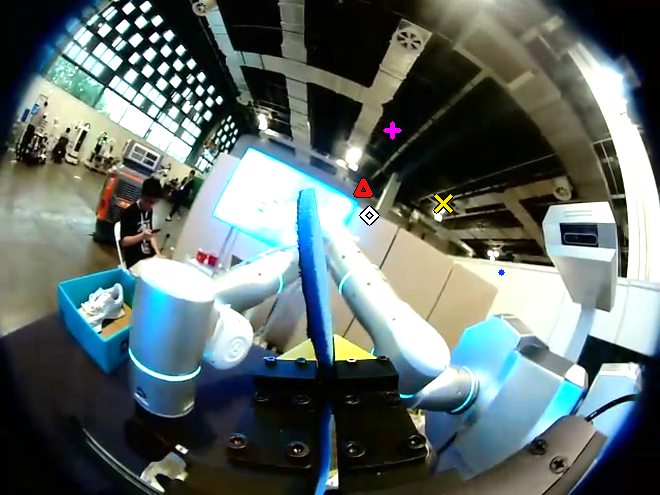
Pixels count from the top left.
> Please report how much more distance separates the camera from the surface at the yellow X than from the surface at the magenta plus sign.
1.31 m
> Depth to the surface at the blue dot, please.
2.24 m
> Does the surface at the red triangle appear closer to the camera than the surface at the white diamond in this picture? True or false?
false
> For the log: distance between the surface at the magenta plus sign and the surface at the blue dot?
4.47 m
